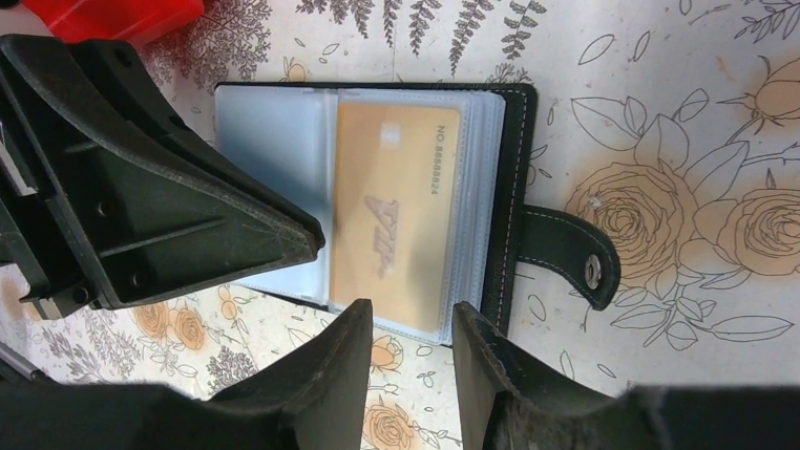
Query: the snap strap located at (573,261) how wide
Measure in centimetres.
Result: 2.1 centimetres
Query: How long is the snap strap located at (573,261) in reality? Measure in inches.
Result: 1.5 inches
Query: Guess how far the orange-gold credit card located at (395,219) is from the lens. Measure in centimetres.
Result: 17.9 centimetres
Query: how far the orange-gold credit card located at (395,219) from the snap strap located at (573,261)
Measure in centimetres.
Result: 6.8 centimetres
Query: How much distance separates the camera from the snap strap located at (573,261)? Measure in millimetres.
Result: 160 millimetres
